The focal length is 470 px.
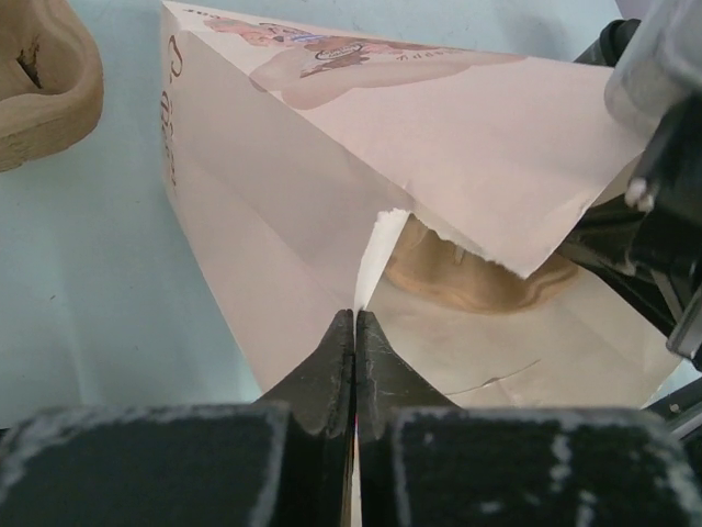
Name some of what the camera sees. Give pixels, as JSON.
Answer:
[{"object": "paper bag", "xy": [463, 143]}]

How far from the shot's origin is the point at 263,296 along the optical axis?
0.166 metres

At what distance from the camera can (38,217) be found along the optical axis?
29.1 centimetres

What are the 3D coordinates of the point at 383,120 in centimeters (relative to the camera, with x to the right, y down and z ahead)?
(0.9, -4.1, 13.4)

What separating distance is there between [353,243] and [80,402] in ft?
0.750

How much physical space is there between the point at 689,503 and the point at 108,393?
307 mm

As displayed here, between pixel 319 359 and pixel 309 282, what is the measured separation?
47 mm

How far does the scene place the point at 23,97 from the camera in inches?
9.37

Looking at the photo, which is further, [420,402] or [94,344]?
[94,344]

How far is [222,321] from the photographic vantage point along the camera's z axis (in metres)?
0.321

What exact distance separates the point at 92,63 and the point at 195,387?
19.7cm

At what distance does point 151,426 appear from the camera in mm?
33

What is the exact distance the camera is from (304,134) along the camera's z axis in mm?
139

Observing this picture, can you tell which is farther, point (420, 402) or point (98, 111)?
point (98, 111)

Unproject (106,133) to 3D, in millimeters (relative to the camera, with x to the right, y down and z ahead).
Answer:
(-167, -89, 323)

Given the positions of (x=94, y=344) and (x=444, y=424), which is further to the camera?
(x=94, y=344)

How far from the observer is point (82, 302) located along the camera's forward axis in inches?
11.34

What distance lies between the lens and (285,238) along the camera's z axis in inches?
6.02
